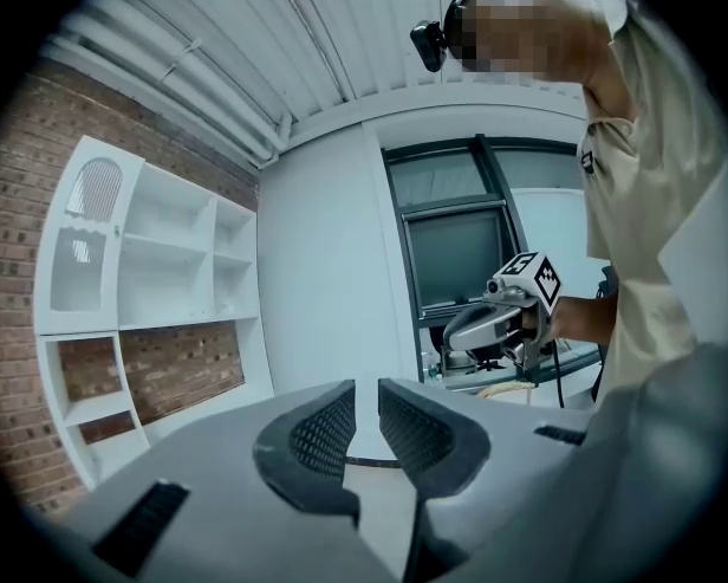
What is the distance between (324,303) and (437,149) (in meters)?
1.734

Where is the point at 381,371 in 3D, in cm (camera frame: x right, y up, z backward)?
(11.0, -51.6, -108.2)

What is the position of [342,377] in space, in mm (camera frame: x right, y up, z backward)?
(-149, -589, -1140)

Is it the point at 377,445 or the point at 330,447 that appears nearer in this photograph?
the point at 330,447

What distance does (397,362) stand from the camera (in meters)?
1.065

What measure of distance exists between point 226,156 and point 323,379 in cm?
195.3

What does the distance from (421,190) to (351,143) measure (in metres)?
0.740

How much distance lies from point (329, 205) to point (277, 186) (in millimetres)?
635

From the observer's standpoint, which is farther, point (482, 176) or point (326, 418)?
point (482, 176)

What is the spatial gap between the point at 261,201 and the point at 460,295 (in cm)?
195.8

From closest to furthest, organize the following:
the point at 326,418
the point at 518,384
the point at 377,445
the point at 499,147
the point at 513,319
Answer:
the point at 326,418 < the point at 513,319 < the point at 518,384 < the point at 377,445 < the point at 499,147

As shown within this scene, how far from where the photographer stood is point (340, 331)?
45.67 inches

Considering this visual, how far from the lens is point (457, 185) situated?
1.409 meters

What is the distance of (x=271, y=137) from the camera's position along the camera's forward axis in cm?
97.6

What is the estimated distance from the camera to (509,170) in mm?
1231

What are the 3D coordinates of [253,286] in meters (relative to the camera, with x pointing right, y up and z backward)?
(-0.663, 0.029, -0.973)

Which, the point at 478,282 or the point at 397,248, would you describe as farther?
the point at 478,282

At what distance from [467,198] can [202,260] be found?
71.62 inches

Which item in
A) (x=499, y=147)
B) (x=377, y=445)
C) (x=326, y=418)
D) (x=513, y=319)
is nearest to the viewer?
(x=326, y=418)

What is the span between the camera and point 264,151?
1107 millimetres

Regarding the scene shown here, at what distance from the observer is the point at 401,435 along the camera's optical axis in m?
0.076

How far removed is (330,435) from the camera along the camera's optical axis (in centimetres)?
8.1

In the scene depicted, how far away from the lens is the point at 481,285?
4.413 ft
